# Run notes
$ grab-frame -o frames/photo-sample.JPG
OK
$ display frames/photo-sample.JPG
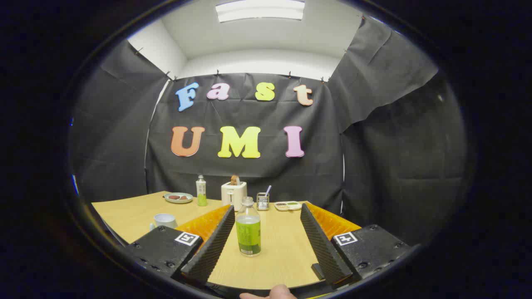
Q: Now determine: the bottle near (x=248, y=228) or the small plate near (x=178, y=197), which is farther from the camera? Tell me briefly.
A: That would be the small plate.
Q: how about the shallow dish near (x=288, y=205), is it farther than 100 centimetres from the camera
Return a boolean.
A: False
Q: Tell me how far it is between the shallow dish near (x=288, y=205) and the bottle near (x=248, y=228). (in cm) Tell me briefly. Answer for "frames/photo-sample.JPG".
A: About 50.2 centimetres.
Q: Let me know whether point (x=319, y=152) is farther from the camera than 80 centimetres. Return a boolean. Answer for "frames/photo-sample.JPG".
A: True
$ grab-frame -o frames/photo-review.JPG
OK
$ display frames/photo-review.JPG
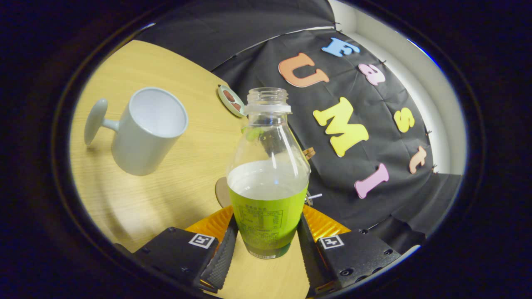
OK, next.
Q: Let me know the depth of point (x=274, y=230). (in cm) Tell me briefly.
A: I'd say 9.1 centimetres.
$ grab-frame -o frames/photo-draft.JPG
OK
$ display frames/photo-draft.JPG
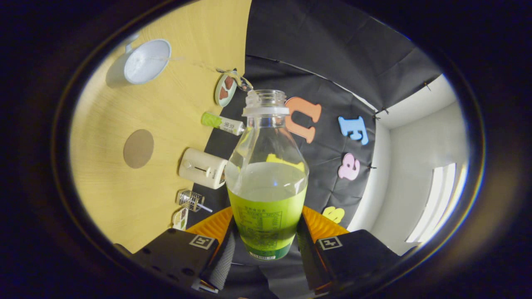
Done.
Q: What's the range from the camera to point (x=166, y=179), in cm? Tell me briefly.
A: It's roughly 38.5 centimetres from the lens.
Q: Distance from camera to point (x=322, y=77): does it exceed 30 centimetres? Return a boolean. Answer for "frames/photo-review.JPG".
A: True
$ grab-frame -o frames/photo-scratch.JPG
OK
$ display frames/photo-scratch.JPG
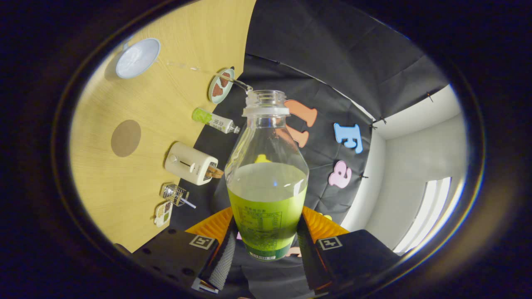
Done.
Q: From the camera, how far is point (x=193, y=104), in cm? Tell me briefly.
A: Roughly 47.0 centimetres from the viewpoint.
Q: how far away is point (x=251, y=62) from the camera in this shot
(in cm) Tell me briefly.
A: It's 74.6 centimetres away.
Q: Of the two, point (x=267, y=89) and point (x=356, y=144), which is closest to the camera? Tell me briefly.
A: point (x=267, y=89)
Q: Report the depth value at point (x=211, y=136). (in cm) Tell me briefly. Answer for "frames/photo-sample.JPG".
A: The camera is 100.6 centimetres from point (x=211, y=136).
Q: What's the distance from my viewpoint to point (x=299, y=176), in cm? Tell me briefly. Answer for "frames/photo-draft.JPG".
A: 9.0 centimetres, roughly.
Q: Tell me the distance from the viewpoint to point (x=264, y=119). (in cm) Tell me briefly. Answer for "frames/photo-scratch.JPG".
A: 9.0 centimetres.
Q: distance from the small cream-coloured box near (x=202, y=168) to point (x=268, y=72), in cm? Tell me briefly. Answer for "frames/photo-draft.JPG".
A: ~81.7 centimetres
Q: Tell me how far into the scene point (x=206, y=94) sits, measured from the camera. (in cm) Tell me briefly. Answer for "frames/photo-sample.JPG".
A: Estimated at 107.9 centimetres.
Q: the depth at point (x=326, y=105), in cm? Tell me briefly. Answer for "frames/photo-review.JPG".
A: Looks like 70.0 centimetres.
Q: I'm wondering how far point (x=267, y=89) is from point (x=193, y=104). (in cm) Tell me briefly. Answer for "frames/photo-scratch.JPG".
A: roughly 51.1 centimetres
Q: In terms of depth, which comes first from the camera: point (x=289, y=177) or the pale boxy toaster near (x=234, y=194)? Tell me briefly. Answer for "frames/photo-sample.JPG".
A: The pale boxy toaster near (x=234, y=194) sits closer.
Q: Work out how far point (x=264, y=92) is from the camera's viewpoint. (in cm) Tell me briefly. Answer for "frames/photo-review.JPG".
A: About 8.8 centimetres from the camera.
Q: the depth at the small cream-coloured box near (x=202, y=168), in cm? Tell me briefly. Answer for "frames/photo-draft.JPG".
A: Close to 47.2 centimetres.
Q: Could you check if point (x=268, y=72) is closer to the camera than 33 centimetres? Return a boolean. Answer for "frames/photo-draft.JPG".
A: False
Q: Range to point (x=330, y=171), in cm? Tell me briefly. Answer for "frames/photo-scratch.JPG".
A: Close to 93.2 centimetres.
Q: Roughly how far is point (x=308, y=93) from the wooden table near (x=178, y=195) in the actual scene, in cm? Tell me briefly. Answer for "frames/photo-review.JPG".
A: The distance is about 81.5 centimetres.
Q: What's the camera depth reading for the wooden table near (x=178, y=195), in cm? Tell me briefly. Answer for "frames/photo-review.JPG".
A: The camera is 15.9 centimetres from the wooden table near (x=178, y=195).
